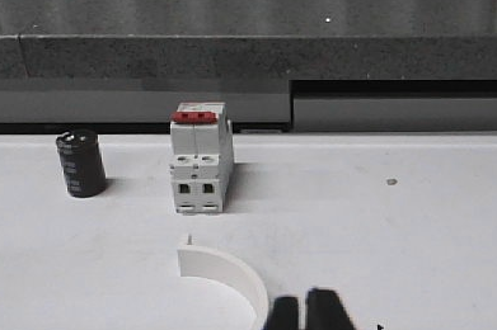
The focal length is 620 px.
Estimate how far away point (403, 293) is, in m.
0.388
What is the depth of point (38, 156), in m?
0.556
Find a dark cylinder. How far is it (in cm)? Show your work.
Position in the image: (78, 147)
Edge pixels: (74, 131), (90, 195)
Size in pixels = sqrt((90 - 74)**2 + (195 - 131)**2) = 66 px
True size ~ 5.1 cm
Depth = focal length * true size / size in pixels = 620 * 5.1 / 66 = 47.9 cm
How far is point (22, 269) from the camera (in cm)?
41.8
